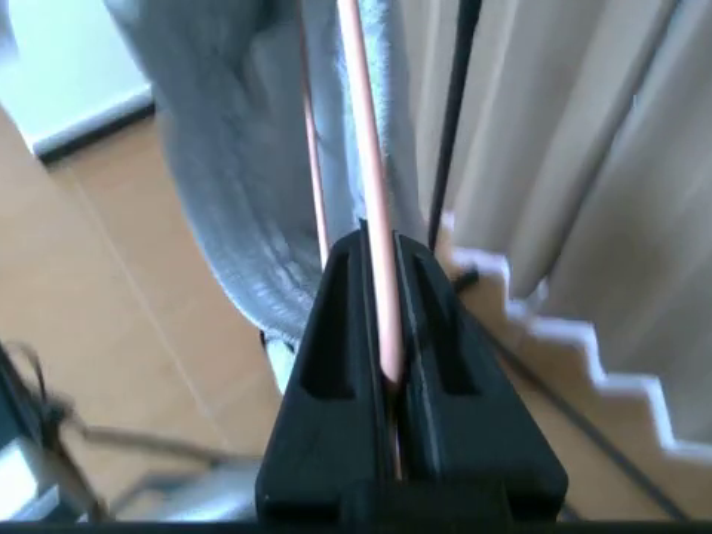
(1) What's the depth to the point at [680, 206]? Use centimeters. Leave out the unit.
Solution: 79.3
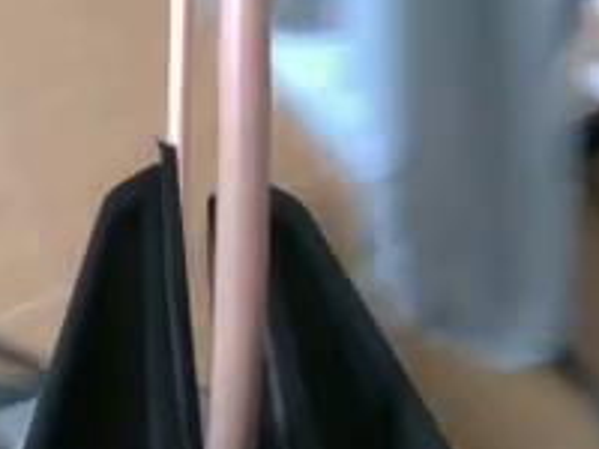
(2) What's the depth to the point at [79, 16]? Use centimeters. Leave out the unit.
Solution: 136.6
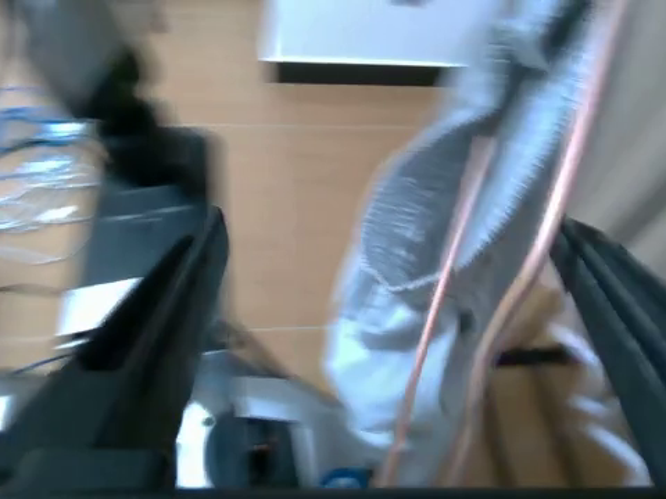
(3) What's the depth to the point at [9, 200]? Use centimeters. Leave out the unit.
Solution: 140.1
